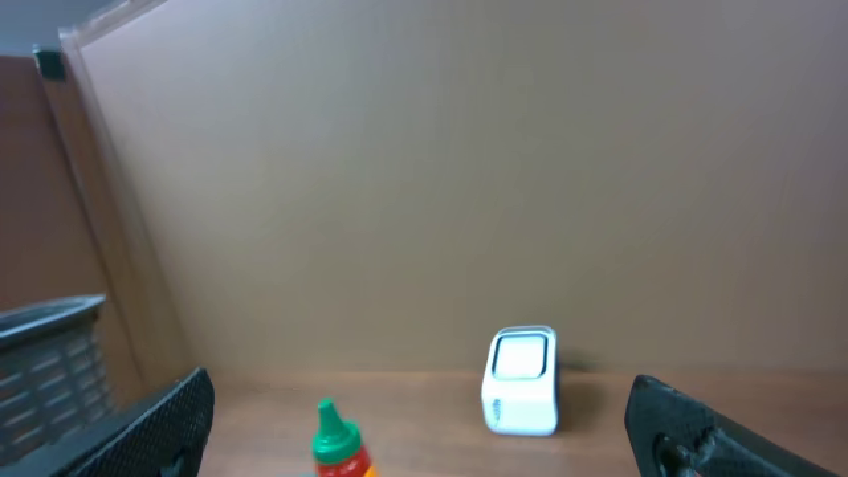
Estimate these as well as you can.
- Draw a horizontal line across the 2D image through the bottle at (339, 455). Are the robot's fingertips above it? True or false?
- True.
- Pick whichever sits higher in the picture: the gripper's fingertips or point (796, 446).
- The gripper's fingertips.
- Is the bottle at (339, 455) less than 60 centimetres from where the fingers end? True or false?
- True.
